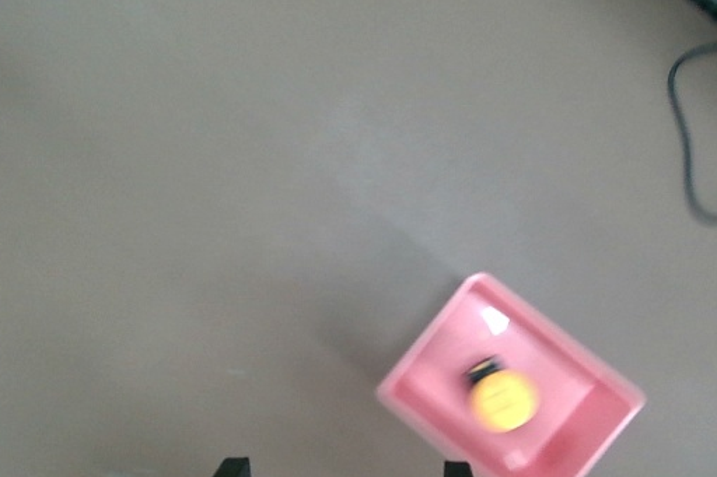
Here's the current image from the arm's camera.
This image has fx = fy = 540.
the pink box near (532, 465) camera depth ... 16.8in
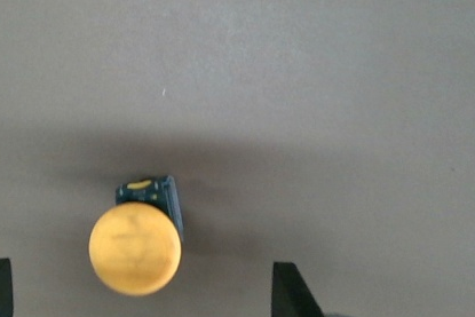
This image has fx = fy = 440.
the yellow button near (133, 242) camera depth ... 7.3in
